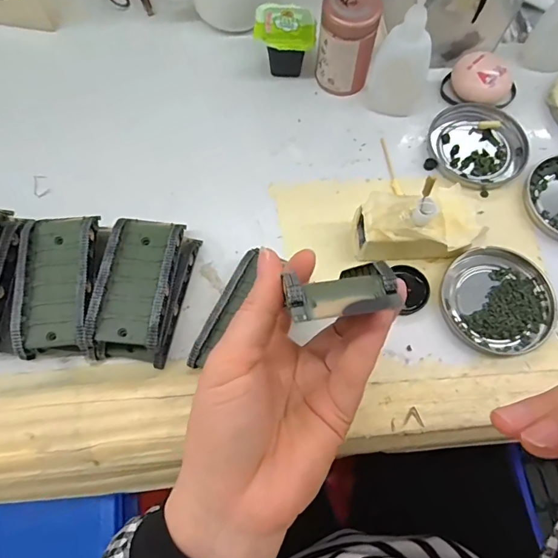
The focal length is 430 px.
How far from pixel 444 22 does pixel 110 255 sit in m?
0.33

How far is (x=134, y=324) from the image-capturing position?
26.5 cm

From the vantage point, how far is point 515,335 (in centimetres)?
29.0

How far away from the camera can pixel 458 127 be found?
1.193 ft

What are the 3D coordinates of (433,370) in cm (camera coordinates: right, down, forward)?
(10.6, 6.3, 28.5)

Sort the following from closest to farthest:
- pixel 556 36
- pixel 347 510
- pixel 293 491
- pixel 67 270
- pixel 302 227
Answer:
1. pixel 293 491
2. pixel 67 270
3. pixel 302 227
4. pixel 556 36
5. pixel 347 510

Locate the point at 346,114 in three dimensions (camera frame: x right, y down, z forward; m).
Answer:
(0.058, -0.139, 0.370)

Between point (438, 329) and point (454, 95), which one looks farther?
point (454, 95)

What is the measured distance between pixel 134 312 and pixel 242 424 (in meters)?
0.12

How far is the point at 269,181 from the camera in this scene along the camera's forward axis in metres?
0.34

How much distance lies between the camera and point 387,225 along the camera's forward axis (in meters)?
0.29

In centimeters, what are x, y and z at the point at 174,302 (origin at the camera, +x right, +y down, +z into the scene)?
(-6.9, 1.6, 28.3)

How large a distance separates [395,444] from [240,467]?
0.429ft

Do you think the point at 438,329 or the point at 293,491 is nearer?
the point at 293,491

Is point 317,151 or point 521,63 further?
point 521,63

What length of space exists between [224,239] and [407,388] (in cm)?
17.0

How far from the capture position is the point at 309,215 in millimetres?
330

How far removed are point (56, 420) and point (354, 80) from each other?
0.34m

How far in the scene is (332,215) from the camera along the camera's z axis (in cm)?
33.0

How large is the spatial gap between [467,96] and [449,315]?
19.7 cm

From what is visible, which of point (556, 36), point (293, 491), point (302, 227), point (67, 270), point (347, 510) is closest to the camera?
point (293, 491)

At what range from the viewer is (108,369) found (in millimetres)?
286

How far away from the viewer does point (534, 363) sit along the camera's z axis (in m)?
0.28
